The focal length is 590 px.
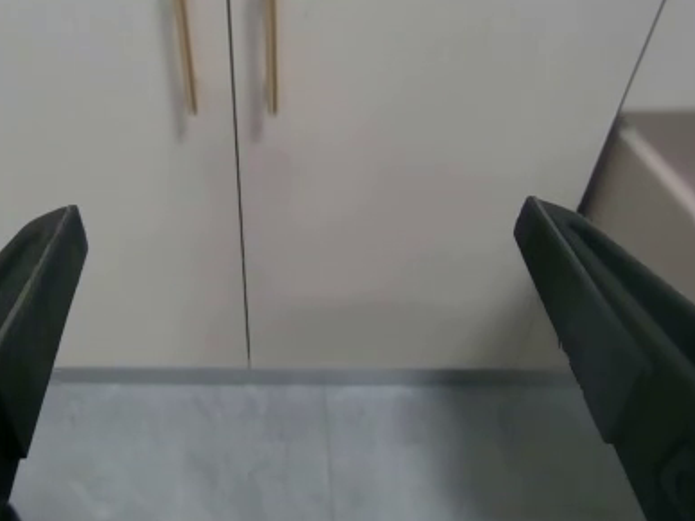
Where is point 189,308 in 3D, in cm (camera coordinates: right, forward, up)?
(-22.5, 80.1, -6.8)

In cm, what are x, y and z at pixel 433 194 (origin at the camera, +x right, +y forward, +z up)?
(9.9, 71.3, 7.8)

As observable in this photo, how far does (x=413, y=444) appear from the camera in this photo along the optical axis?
967 mm

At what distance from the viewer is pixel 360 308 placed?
0.840 meters

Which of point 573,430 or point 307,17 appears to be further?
point 573,430

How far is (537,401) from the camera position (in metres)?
1.053

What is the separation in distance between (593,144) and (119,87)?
52.2 cm

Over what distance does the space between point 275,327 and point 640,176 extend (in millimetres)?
492

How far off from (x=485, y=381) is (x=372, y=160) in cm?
55.8

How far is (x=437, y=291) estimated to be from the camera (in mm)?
831

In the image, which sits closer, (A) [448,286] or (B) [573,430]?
(A) [448,286]

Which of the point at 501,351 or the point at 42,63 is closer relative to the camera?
the point at 42,63

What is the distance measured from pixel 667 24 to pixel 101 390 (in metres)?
0.945

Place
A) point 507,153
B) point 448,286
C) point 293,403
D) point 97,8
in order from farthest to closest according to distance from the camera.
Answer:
point 293,403
point 448,286
point 507,153
point 97,8

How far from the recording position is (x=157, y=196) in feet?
2.177

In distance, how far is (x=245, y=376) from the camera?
1.007 metres

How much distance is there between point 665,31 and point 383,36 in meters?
0.278

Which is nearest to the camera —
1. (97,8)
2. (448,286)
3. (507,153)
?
(97,8)

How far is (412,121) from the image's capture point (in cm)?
63.9

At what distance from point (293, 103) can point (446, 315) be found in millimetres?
407

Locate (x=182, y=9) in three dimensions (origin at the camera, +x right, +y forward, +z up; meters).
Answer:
(-0.148, 0.497, 0.224)

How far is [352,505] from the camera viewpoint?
0.878m

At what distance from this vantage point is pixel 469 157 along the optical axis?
68.0 centimetres
